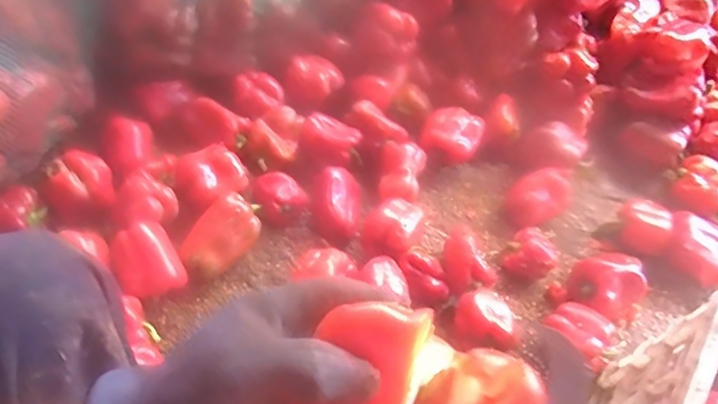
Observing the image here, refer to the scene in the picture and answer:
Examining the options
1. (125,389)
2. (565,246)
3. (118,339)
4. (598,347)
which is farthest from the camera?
(565,246)

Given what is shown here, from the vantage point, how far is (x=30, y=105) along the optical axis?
776 mm

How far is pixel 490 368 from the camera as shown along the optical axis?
0.919 feet

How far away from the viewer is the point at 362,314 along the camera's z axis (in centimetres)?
26.7

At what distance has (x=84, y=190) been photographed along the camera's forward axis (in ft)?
2.76

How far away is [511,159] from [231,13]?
527 millimetres

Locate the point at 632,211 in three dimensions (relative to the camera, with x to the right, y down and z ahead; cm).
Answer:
(41.0, 1.4, 82.7)

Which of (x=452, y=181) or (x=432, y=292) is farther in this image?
(x=452, y=181)

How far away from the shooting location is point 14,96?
73.4 cm

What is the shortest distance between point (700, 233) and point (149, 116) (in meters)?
0.91

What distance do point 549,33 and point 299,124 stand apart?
0.45 metres

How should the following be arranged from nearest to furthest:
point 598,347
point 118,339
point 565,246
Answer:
point 118,339 → point 598,347 → point 565,246

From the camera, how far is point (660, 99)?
0.90 meters

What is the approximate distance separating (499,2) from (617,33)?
8.77 inches

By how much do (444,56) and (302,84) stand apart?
26.4 centimetres

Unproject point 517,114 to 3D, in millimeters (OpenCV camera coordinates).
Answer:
(274, -152, 955)

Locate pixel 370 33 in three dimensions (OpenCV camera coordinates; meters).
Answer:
(0.019, -0.286, 0.940)

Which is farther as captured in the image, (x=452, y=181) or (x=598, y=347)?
(x=452, y=181)

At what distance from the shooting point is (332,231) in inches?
32.39

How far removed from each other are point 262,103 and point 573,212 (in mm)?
536

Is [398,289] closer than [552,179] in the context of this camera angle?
Yes

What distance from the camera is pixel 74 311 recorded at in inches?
12.85

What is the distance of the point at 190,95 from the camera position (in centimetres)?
99.7
